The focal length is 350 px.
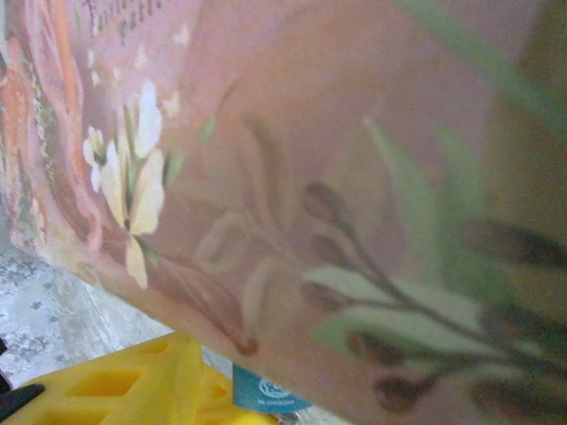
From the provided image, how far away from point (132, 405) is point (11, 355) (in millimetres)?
609

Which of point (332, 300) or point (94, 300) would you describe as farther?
point (94, 300)

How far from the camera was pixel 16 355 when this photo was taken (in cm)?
51.4

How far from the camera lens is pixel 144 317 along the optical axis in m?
0.28

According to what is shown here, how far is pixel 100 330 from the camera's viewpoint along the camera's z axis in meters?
0.36

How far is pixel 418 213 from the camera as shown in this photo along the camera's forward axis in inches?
1.84

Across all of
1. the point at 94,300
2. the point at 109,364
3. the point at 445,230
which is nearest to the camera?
the point at 445,230

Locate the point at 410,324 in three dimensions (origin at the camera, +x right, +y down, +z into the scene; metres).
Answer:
(0.018, 0.016, 0.049)

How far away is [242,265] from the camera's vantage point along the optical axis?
0.07 m

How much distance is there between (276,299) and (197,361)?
0.132 ft

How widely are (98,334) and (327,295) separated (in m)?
0.39

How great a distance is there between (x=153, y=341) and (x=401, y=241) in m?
0.07

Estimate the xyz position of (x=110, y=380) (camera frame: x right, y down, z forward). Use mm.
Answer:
(-36, 35, 72)

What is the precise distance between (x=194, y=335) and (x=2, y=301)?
0.58m

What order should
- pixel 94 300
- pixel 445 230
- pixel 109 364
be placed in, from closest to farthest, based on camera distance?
pixel 445 230
pixel 109 364
pixel 94 300

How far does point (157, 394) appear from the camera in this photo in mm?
65

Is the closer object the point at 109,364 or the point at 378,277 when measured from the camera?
the point at 378,277

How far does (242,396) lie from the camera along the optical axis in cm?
9.6

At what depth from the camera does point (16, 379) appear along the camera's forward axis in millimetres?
512

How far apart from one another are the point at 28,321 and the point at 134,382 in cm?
59.1

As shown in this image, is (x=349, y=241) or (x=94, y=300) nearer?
(x=349, y=241)

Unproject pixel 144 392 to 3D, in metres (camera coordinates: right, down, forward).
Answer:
(-0.025, 0.032, 0.063)

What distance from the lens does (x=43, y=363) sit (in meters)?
0.54
